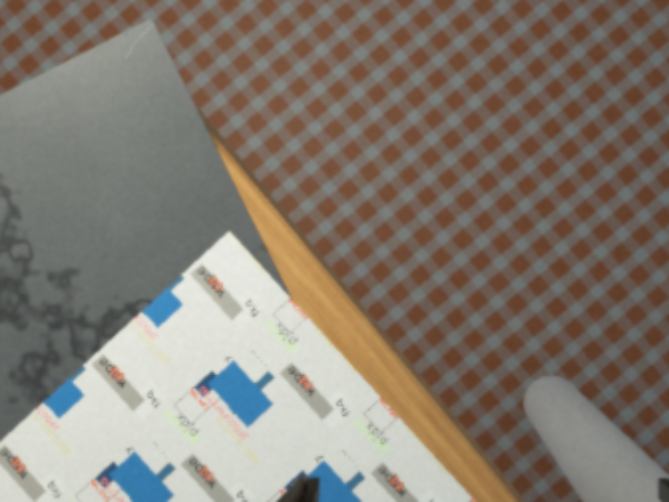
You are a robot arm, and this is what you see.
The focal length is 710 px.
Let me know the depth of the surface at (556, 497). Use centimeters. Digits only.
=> 115.7
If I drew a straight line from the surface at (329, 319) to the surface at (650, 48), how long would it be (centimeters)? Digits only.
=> 99.9
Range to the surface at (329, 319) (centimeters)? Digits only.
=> 35.1
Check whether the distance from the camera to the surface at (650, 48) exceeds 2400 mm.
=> no
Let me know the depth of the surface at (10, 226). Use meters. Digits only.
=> 0.365
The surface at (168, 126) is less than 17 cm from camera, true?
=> no
